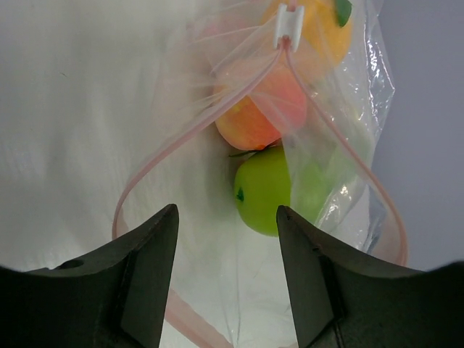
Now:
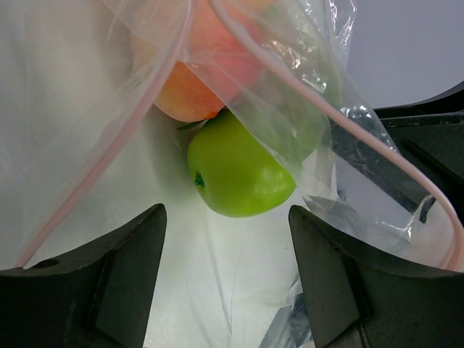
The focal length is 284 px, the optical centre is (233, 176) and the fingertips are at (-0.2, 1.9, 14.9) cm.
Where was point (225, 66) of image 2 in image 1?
[281, 110]
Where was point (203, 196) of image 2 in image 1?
[239, 213]
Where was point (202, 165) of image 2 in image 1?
[245, 183]
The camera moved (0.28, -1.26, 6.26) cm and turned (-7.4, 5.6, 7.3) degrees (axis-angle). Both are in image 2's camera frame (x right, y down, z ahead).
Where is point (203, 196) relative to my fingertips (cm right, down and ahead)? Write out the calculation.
Same point in image 1: (239, 213)
Lens distortion: small
Without the rotation = (239, 213) rotated by (7.4, -5.6, -7.3) degrees = (214, 177)
Disparity in y = 177 - 196 = -19 px
Pixels from centre = 177 - 176 = 1 px
Depth = (focal length * move down - pixels from centre * move ahead) / disparity = (284 * (-1.26) - 1 * 6.26) / (-19) = (-357.84 - 6.26) / (-19) = -364.1 / (-19) = 19.2 cm
Right of the camera = (x - centre x) * depth / focal length = (203 - 233) * 19.2 / 284 = -2.0 cm
Down from the camera = (y - centre y) * depth / focal length = (196 - 176) * 19.2 / 284 = 1.4 cm
From the fingertips = (right, down, depth) - fingertips = (-2.0, 1.4, 19.2) - (-0.2, 1.9, 14.9) = (-1.8, -0.5, 4.3) cm
If I closed now, would that point be between the fingertips? no
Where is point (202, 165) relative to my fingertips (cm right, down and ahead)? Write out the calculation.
Same point in image 1: (245, 183)
Lens distortion: too large to triangulate
Estimated depth: about 18.3 cm
Right of the camera = (x - centre x) * depth / focal length = (202 - 233) * 18.3 / 284 = -2.0 cm
Down from the camera = (y - centre y) * depth / focal length = (165 - 176) * 18.3 / 284 = -0.7 cm
From the fingertips = (right, down, depth) - fingertips = (-2.0, -0.7, 18.3) - (-0.2, 1.9, 14.9) = (-1.8, -2.6, 3.4) cm
If I closed now, would that point be between the fingertips? no
